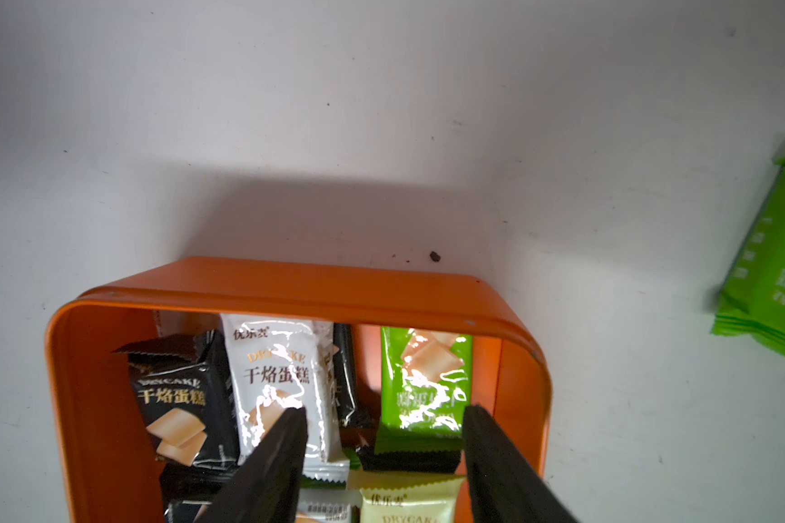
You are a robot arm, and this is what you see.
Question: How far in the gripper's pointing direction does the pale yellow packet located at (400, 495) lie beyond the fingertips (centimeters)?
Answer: 1.7 centimetres

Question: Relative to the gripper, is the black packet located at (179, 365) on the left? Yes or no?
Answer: yes

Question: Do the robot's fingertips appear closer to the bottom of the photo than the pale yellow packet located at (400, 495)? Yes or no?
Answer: no

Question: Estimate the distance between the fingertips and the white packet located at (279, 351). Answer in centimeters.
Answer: 5.9 centimetres

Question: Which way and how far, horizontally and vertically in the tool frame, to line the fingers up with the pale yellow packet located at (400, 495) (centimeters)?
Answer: 0.8 centimetres right, then 7.2 centimetres down

